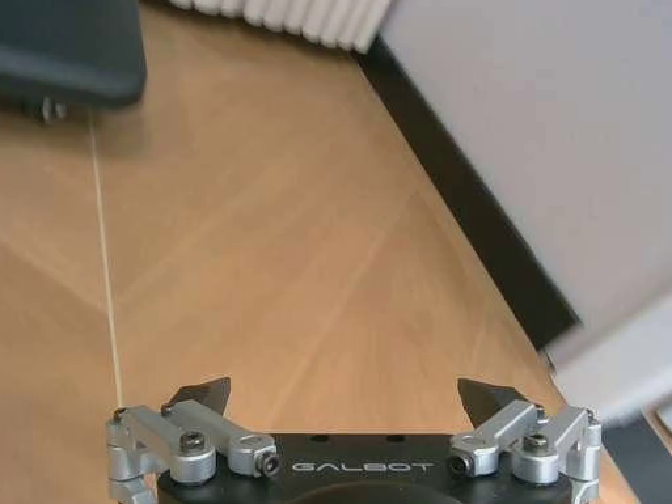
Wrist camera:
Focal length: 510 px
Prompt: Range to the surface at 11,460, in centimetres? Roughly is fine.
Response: about 33 cm

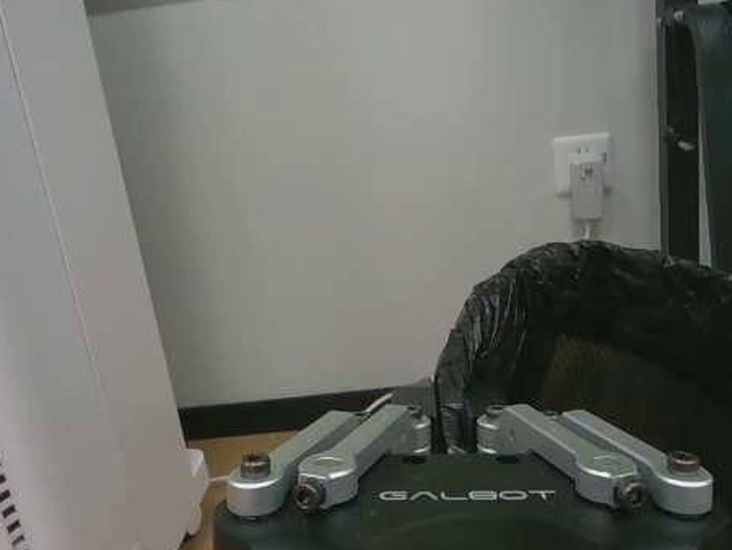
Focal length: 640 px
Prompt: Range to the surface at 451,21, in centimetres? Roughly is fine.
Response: about 88 cm

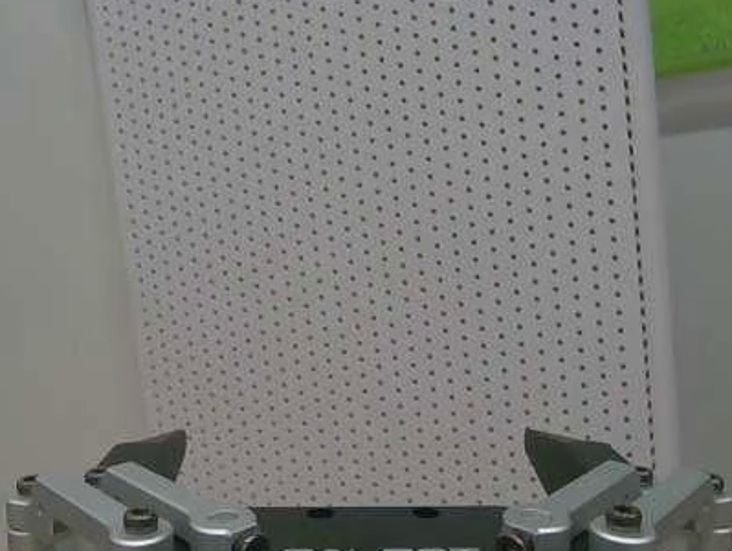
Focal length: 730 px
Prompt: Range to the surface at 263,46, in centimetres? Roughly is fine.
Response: about 69 cm

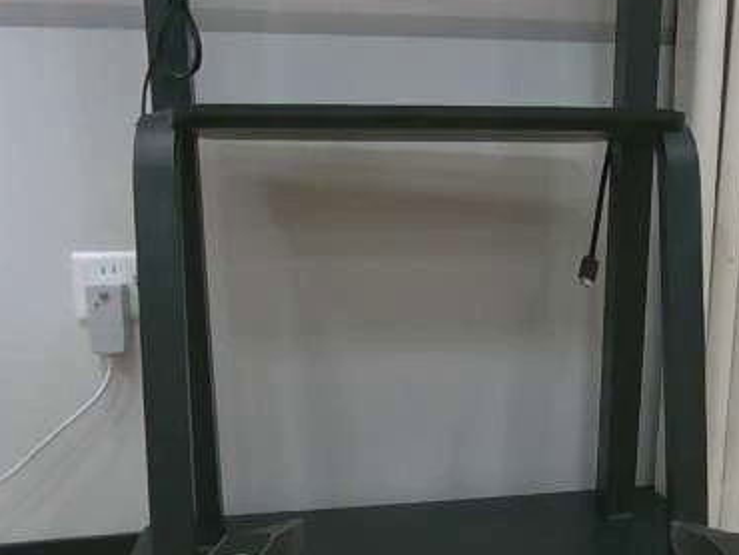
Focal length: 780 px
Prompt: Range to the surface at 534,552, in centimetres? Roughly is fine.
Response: about 88 cm

